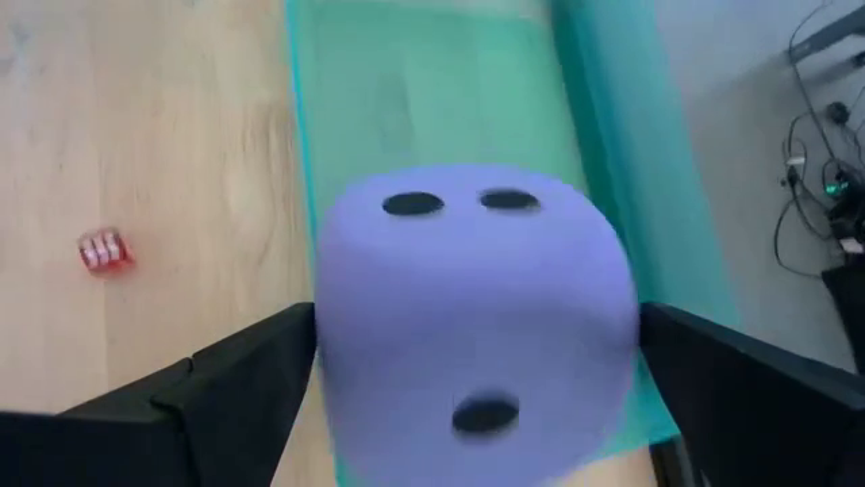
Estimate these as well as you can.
How far left or right should I steer the arm to line up with the tray at (446, 94)? Reply in plain English.
=> The left/right gap between the gripper fingers and the tray at (446, 94) measures 0.4 cm to the left.
Is moving up or moving down in the wrist cam view what aims the gripper at the tray at (446, 94)? Reply in plain English.
=> For the jaws to point directly at the tray at (446, 94), the camera frame direction is up.
For this image, determine the depth of the tray at (446, 94). Reply in plain English.
=> Measured from the camera, the tray at (446, 94) is 24.5 cm away.
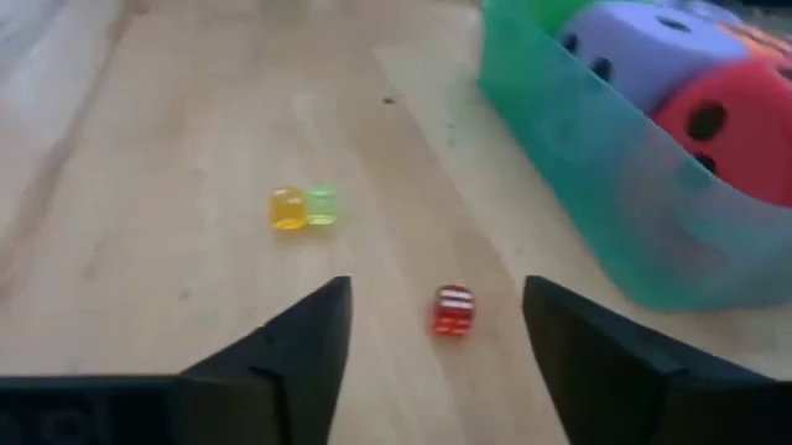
How far left or right should I steer the arm to line up with the tray at (619, 197)? Reply in plain English.
=> The left/right gap between the gripper fingers and the tray at (619, 197) measures 9.2 cm to the right.
For this image, determine the depth of the tray at (619, 197). Reply in plain English.
=> Measured from the camera, the tray at (619, 197) is 18.5 cm away.
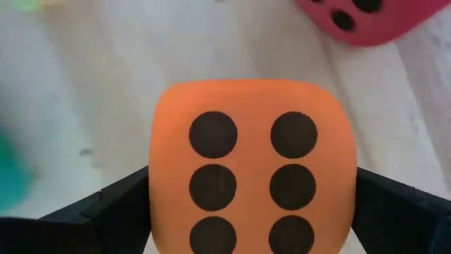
How far left or right should I steer the arm to line up with the orange die? Reply in plain English.
=> The left/right gap between the gripper fingers and the orange die measures 0.3 cm to the left.
For this image, determine the depth of the orange die. Reply in plain English.
=> Measured from the camera, the orange die is 8.0 cm away.
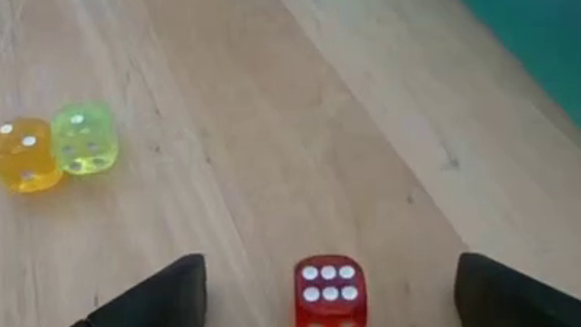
How far left or right should I steer the arm to line up with the tiny yellow die at (26, 153)? Reply in plain English.
=> The left/right gap between the gripper fingers and the tiny yellow die at (26, 153) measures 6.9 cm to the left.
For this image, determine the depth of the tiny yellow die at (26, 153). Reply in plain English.
=> Measured from the camera, the tiny yellow die at (26, 153) is 11.9 cm away.
